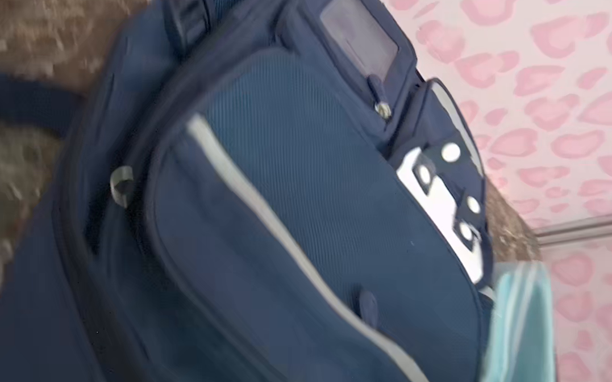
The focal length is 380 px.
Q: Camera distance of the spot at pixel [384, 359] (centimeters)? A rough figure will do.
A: 20 cm
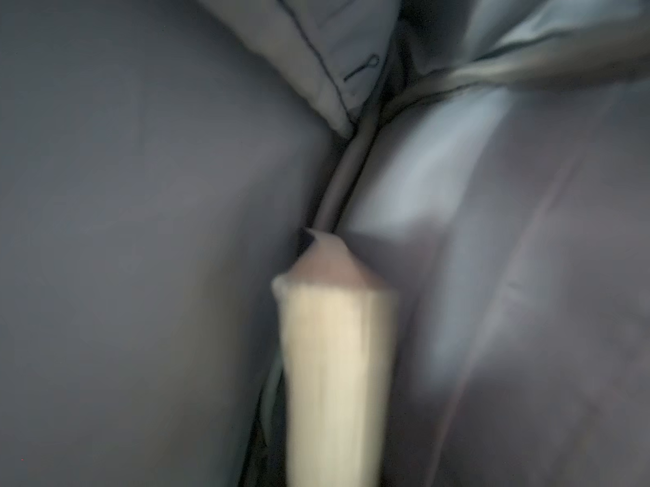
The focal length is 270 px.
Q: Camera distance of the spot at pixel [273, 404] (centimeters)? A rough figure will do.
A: 13 cm
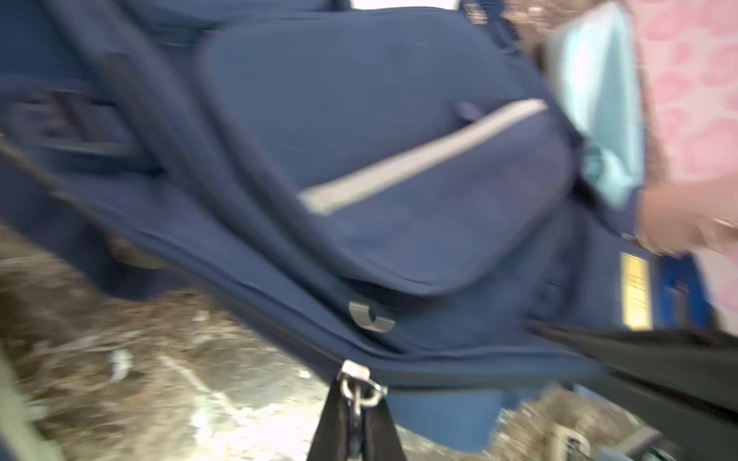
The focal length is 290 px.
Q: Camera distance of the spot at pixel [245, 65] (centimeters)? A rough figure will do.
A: 12 cm
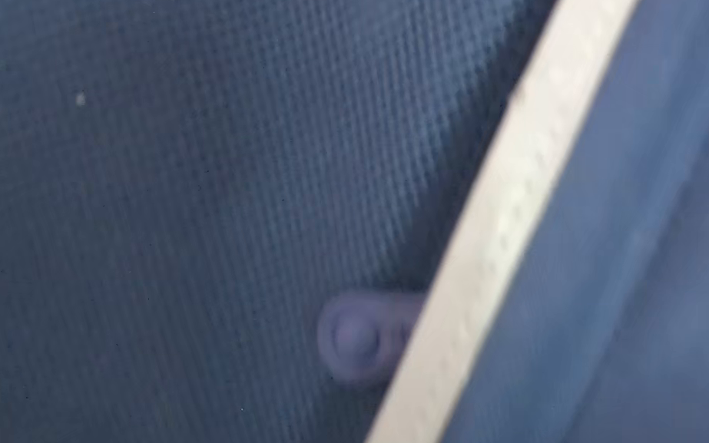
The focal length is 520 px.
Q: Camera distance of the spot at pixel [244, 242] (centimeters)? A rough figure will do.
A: 10 cm
